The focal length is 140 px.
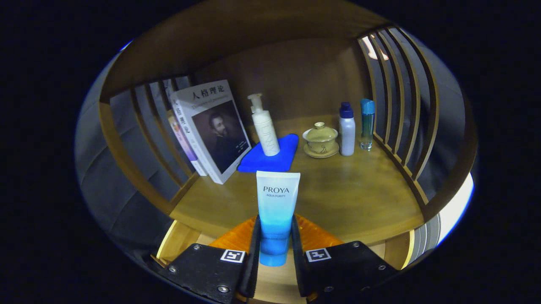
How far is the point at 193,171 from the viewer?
35.1 cm

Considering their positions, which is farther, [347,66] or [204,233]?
[347,66]

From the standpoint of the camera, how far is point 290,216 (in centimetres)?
12.3

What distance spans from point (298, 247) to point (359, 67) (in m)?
0.427

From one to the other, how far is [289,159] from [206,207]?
22.2cm

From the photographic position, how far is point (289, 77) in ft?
0.997

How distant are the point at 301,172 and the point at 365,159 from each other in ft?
0.498

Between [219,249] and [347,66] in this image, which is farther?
[347,66]

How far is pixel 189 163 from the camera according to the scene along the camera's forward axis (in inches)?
13.41

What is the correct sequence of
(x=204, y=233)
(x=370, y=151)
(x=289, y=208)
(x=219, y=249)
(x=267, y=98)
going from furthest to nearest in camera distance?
(x=267, y=98) > (x=370, y=151) > (x=204, y=233) > (x=289, y=208) > (x=219, y=249)

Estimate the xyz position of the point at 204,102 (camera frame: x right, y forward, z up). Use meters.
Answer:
(-0.149, 0.248, 0.136)

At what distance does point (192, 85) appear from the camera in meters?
0.336

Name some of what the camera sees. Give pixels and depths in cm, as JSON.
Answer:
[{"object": "satin-sheened wooden countertop", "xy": [346, 194], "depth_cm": 20.4}, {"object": "smooth plastic tube", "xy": [277, 207], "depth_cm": 12.5}, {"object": "glazed ceramic cup", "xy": [320, 136], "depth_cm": 27.6}]

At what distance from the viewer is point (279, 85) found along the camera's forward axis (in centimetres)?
32.4

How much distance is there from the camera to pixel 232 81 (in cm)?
33.5

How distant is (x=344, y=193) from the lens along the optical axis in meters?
0.208

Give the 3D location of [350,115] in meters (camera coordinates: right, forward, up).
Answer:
(0.152, 0.232, 0.095)

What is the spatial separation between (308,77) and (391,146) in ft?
0.925
